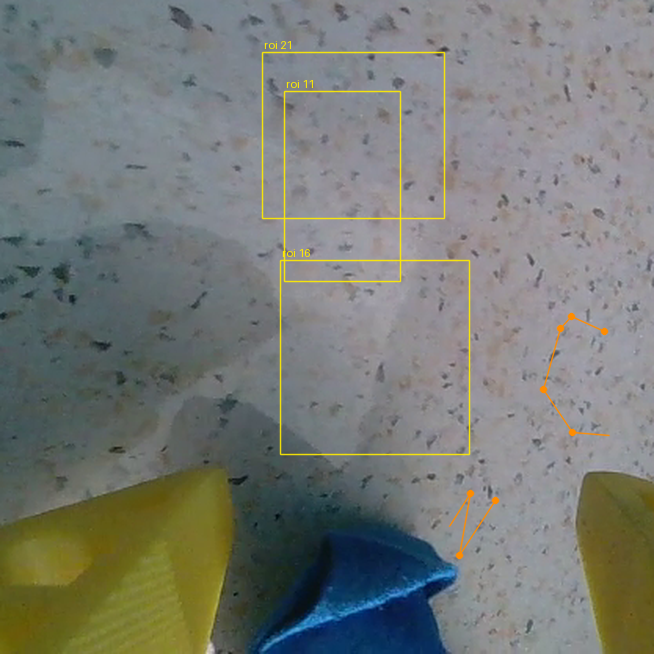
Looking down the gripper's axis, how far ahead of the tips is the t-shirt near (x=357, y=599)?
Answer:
About 0.4 in.
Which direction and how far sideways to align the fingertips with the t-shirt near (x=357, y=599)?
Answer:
0.4 in left.
